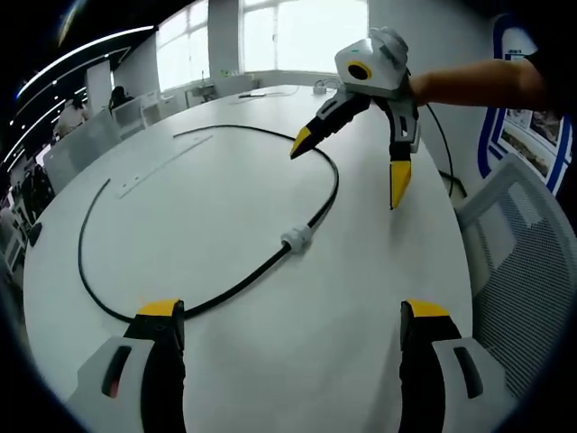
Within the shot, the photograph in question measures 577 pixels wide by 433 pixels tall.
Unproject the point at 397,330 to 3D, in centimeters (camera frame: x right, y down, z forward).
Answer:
(9.2, 9.9, 12.9)

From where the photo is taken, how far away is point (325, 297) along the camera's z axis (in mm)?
157

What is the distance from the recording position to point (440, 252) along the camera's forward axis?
187 mm

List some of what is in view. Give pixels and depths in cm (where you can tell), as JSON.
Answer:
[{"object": "gland", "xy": [297, 238], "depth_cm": 18.6}, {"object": "grey mesh chair", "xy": [532, 262]}]

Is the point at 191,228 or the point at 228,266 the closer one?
the point at 228,266

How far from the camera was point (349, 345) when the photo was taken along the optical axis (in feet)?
0.407

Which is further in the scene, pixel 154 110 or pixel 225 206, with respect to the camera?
pixel 154 110

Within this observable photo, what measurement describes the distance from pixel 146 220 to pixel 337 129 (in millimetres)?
304

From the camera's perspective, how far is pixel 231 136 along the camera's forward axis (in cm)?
43.3

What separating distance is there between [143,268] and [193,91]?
338.6cm

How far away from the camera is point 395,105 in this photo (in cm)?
17.0

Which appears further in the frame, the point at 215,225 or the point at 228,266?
the point at 215,225

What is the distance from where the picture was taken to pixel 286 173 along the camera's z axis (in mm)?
300

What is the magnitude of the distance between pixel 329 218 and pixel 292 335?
14.0cm

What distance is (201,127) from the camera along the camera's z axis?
0.524 m

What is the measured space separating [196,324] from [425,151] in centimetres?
64.1

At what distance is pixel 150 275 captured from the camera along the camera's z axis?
16.0 centimetres

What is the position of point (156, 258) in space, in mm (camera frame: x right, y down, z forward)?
(-156, 46, 176)
